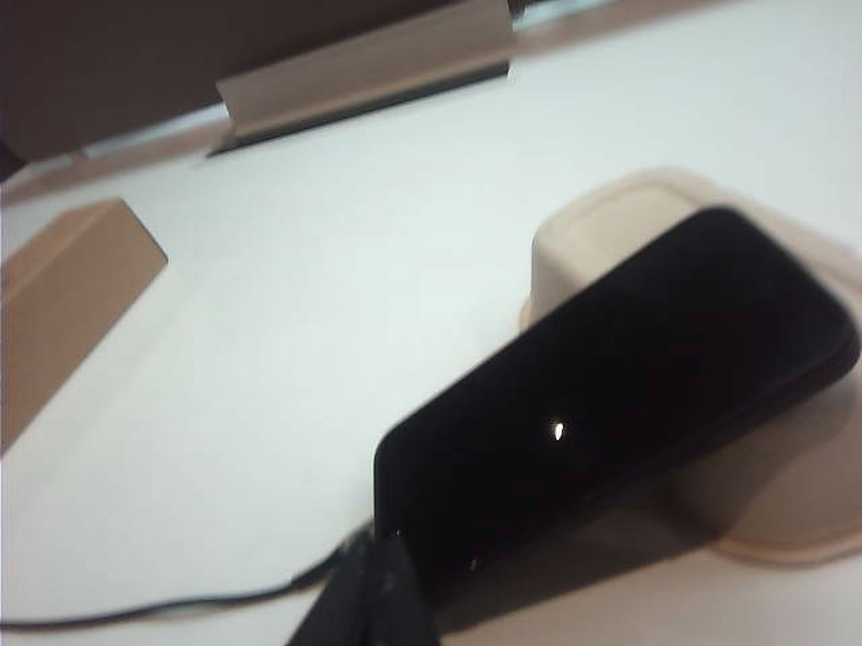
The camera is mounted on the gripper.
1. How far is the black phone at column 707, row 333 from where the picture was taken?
about 7.1 in
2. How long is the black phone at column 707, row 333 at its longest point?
about 6.4 in
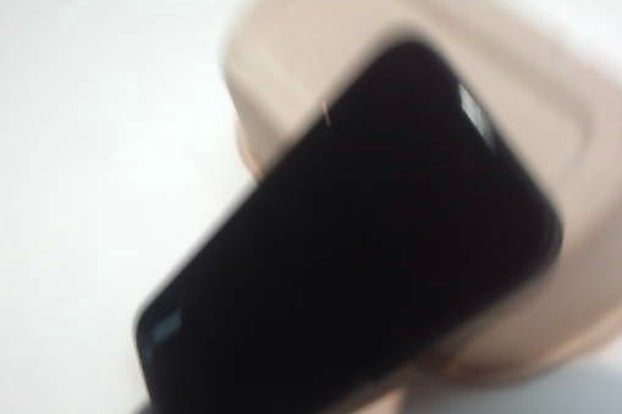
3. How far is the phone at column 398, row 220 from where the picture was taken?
about 6.2 in
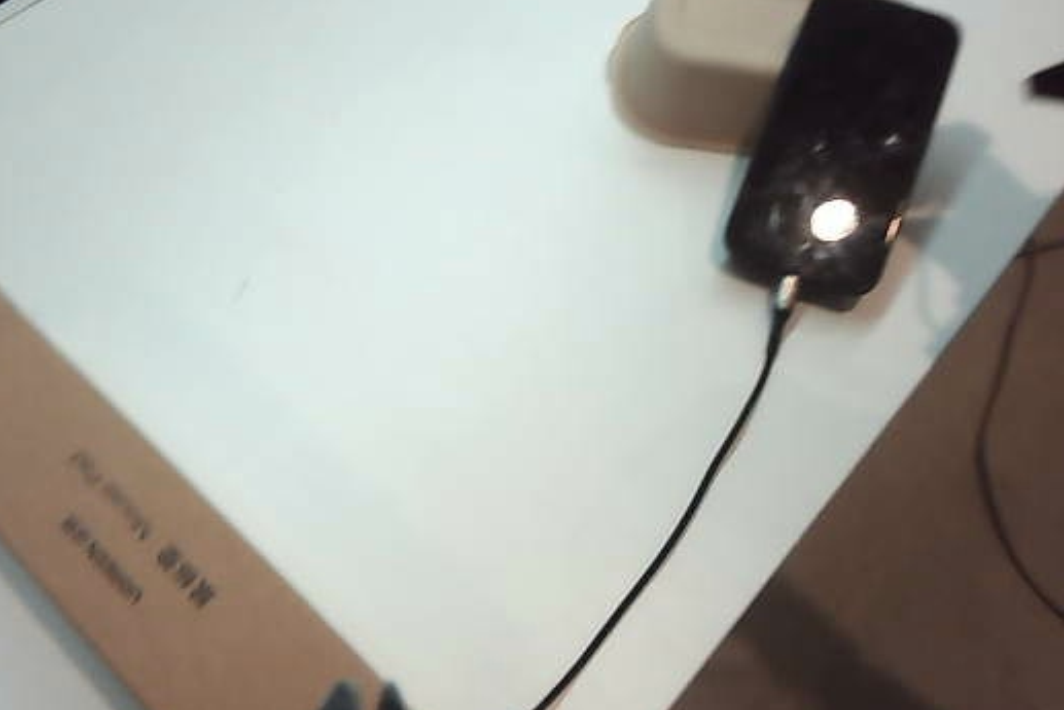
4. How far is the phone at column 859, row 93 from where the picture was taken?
about 19.6 in
